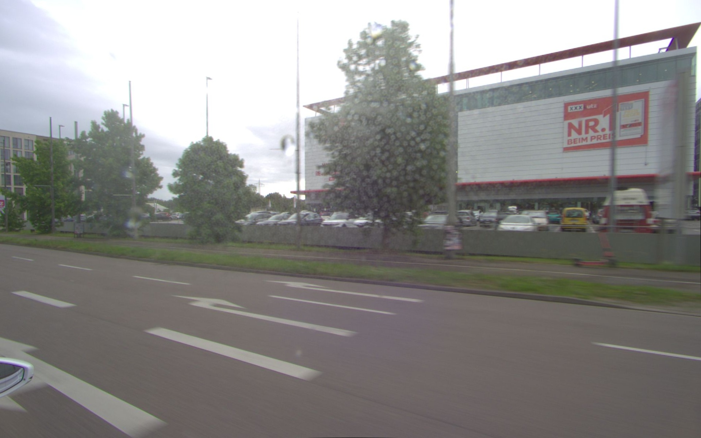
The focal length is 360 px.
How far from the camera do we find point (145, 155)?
31.0 metres

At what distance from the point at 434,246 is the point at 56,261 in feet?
59.0

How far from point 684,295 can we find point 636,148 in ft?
211

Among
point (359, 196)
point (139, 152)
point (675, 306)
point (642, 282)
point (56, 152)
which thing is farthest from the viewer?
point (56, 152)

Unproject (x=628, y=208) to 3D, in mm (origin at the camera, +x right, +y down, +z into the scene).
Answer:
(13157, -765, 17001)

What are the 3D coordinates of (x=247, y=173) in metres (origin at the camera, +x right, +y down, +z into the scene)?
(-6.89, -3.31, 23.86)

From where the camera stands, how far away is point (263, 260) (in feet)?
43.0

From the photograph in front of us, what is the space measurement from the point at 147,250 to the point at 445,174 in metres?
14.2

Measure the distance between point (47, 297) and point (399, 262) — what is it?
9.57m

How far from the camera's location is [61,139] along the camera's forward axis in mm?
39658

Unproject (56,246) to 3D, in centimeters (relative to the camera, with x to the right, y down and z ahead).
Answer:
(-1789, 121, 2178)

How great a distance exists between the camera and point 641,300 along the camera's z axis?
714cm

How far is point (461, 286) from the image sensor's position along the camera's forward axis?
8690 mm

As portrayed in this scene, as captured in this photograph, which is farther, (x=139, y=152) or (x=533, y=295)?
(x=139, y=152)

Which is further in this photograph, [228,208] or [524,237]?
[228,208]

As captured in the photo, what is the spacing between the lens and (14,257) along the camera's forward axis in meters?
16.0

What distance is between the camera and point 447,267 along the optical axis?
1133 centimetres

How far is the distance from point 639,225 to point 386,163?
1218 cm

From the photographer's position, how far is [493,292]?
803 centimetres

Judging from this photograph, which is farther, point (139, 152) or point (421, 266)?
point (139, 152)

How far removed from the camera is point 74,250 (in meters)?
19.5

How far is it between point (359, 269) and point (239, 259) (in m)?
5.17

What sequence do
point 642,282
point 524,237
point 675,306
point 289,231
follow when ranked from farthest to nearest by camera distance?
point 289,231, point 524,237, point 642,282, point 675,306
